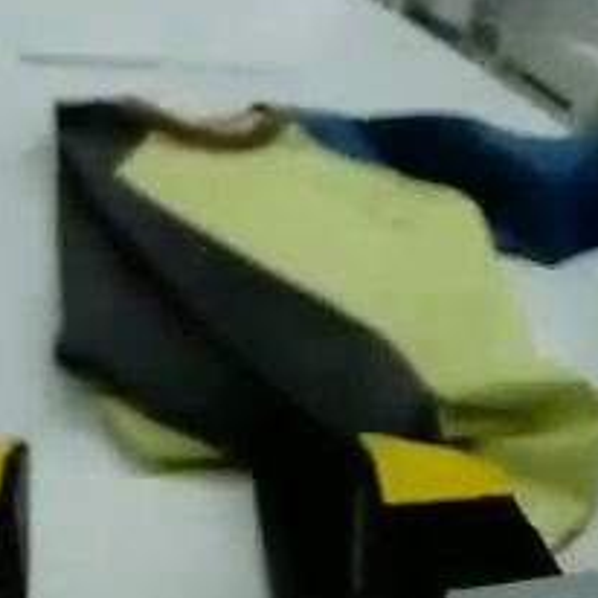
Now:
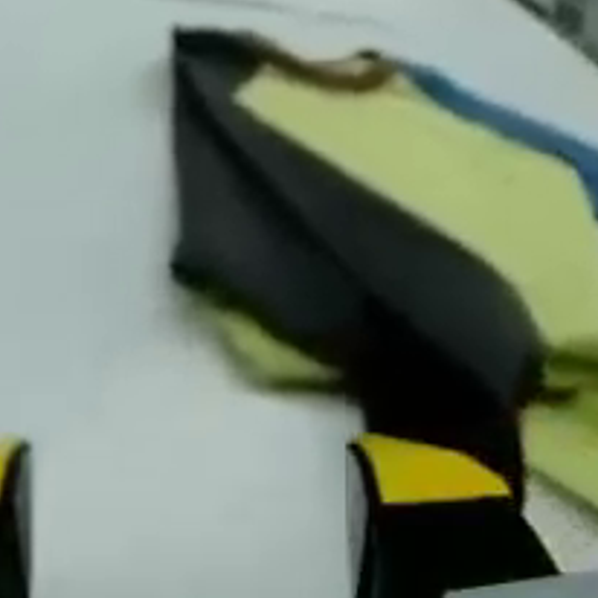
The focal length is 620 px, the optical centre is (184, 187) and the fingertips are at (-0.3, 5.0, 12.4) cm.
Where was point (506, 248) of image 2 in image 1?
[397, 301]
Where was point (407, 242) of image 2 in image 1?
[288, 310]
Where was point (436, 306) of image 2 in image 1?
[318, 376]
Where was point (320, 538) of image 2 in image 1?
out of view
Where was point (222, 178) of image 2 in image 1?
[102, 259]
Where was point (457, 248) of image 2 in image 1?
[339, 312]
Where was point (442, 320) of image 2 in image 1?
[324, 391]
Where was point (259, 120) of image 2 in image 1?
[139, 195]
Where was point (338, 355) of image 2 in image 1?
[219, 433]
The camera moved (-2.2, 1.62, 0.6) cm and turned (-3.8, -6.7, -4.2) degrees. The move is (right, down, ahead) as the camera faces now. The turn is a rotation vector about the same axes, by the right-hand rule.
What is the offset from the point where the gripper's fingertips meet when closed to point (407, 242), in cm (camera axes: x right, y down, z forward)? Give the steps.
In image 1: (288, 310)
Lens distortion: too large to triangulate
Depth ≈ 23.1 cm
Right of the camera ≈ 8.8 cm
Down from the camera ≈ 2.1 cm
From the fingertips = (right, down, depth) − fingertips = (8.8, 2.1, 23.1) − (-0.3, 5.0, 12.4) = (9.1, -2.9, 10.7) cm
Would the fingertips close on that exact spot? no
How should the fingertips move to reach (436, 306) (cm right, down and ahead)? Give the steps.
In image 1: (318, 376)
Lens distortion: too large to triangulate
Depth ≈ 20.3 cm
Right of the camera ≈ 8.9 cm
Down from the camera ≈ 4.2 cm
From the fingertips = (right, down, depth) − fingertips = (8.9, 4.2, 20.3) − (-0.3, 5.0, 12.4) = (9.2, -0.8, 7.9) cm
Would the fingertips close on that exact spot? no
